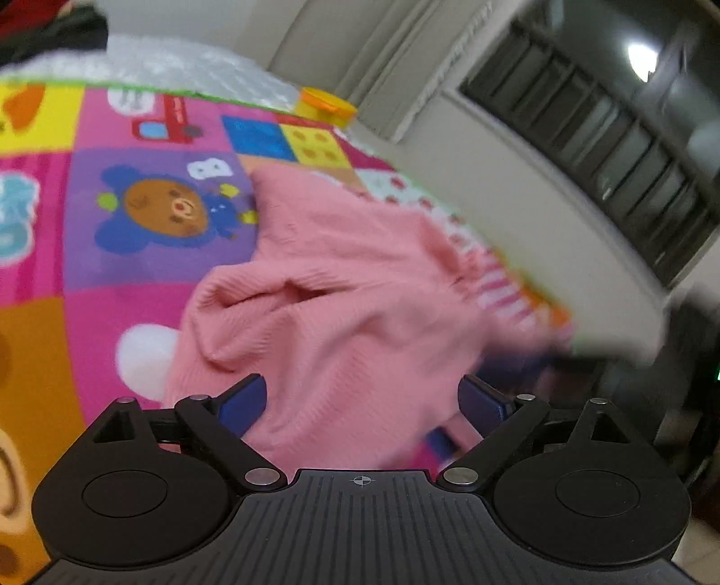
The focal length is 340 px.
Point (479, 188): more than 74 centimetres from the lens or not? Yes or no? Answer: Yes
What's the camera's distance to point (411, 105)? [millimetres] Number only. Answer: 1343
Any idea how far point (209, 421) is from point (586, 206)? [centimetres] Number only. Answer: 155.7
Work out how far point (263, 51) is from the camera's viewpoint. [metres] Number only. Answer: 1.047
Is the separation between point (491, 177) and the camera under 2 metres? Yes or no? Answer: Yes
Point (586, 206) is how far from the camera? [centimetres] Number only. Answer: 118.0
